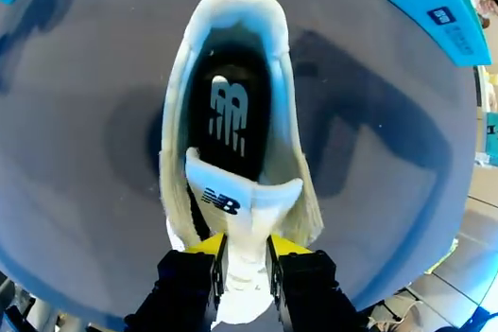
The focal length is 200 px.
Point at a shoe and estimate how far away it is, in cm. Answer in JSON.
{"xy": [232, 166], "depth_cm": 15.4}
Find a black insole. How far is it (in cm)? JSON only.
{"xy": [229, 114], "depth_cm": 14.4}
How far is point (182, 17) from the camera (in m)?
0.16
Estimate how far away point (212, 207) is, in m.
0.10
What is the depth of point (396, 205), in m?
0.26
